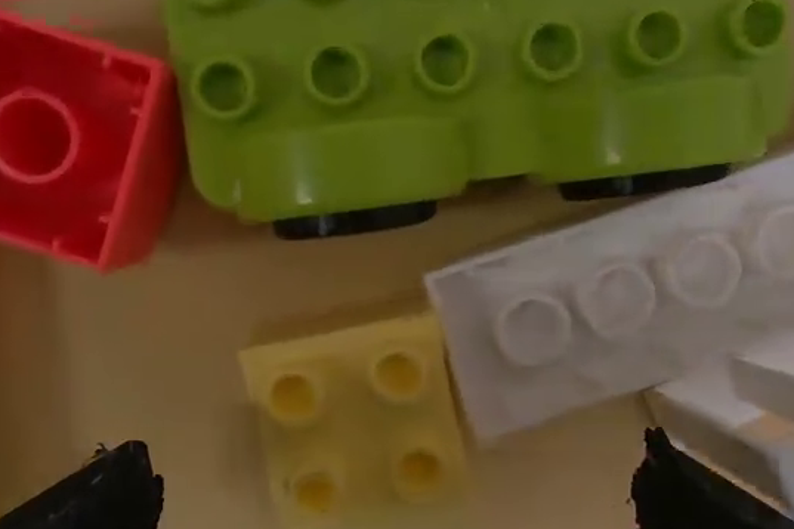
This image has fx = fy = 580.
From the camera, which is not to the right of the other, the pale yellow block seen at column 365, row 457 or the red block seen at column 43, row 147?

the red block

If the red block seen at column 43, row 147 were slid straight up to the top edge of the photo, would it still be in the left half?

yes

